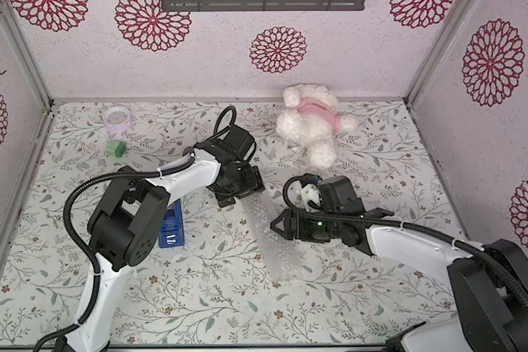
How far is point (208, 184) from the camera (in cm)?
72.6
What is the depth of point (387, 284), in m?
0.873
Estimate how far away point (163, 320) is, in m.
0.825
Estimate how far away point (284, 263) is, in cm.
83.9
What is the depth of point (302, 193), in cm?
85.8
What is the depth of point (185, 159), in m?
0.681
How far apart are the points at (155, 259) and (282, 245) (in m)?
0.298
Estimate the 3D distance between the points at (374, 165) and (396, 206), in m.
0.131
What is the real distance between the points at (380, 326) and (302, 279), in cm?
17.9
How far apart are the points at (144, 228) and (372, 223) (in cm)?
37.1
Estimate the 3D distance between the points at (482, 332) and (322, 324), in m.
0.409
